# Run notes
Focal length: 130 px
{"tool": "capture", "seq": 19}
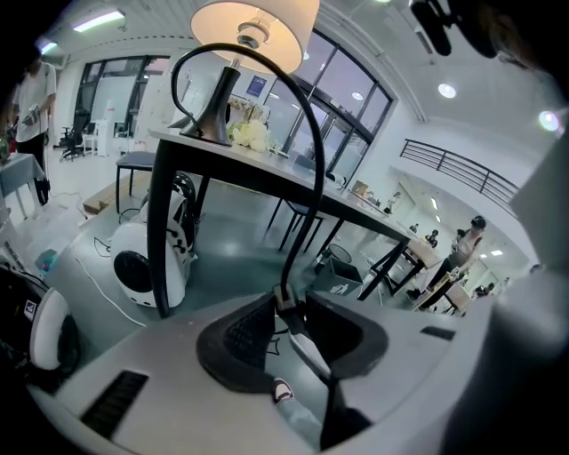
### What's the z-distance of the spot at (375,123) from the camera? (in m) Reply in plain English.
About 3.33 metres from the camera.

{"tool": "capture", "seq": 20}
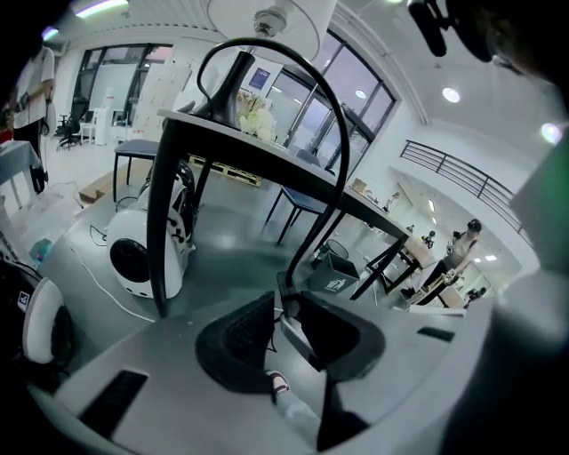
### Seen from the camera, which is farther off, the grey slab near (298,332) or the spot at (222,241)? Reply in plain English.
It's the spot at (222,241).

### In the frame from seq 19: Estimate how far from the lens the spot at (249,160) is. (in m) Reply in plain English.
That's 0.18 metres.

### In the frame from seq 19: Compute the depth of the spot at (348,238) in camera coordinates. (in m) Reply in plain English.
2.29 metres.

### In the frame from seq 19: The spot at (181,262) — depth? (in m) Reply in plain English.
Around 0.50 metres.

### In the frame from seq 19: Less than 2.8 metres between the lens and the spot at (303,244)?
yes

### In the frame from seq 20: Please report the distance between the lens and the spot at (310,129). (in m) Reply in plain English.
Maybe 3.08 metres.

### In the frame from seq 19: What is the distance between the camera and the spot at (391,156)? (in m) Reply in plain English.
About 3.74 metres from the camera.

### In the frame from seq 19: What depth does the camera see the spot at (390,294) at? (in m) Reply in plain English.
Close to 1.38 metres.

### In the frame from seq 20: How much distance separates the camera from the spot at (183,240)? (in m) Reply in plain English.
Estimated at 0.52 metres.

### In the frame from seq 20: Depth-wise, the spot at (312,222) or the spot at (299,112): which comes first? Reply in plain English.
Going with the spot at (312,222).

